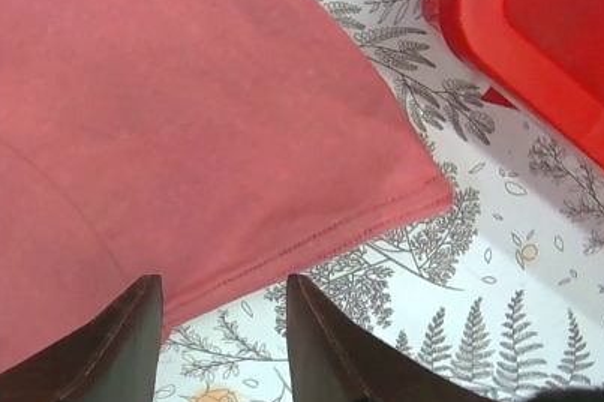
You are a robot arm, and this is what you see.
**The fabric at pixel (159, 108): move left or right to align with the gripper? Format: JSON**
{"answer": "right"}

**If the gripper were moved 3 in forward, would its fingertips stop short of the fabric at pixel (159, 108)? Format: JSON**
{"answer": true}

